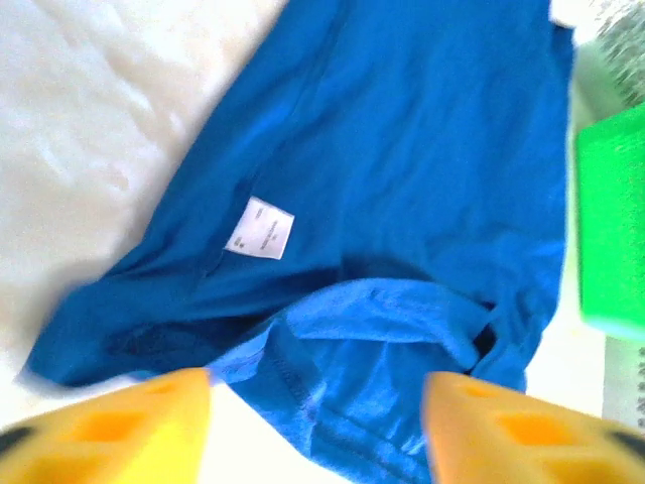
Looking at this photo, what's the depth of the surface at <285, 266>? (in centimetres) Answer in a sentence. From where the picture was taken, the surface at <285, 266> is about 20.7 cm away.
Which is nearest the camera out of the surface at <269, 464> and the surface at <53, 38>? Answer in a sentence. Between the surface at <269, 464> and the surface at <53, 38>, the lens is nearest to the surface at <53, 38>.
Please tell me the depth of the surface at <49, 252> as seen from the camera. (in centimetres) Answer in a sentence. The estimated depth of the surface at <49, 252> from the camera is 15.1 cm.
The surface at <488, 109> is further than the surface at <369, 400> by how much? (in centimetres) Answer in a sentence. Seen from the camera, the surface at <488, 109> lies further off than the surface at <369, 400> by about 12.1 cm.
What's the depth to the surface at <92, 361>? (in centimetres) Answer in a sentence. Measured from the camera, the surface at <92, 361> is 15.2 cm away.
